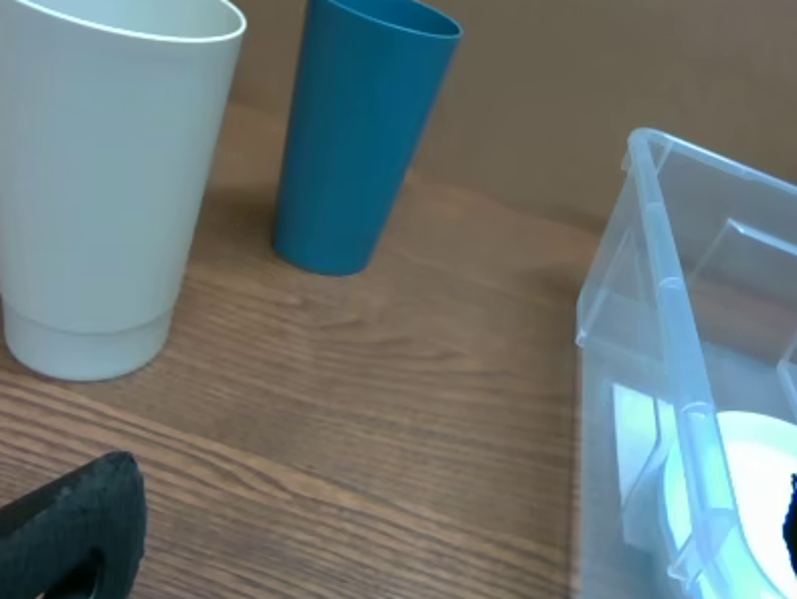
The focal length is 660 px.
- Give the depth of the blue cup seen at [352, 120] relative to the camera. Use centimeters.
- 36.1 cm
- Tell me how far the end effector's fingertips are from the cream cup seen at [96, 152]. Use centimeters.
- 19.6 cm
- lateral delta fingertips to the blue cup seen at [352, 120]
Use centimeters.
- Left 6.6 cm
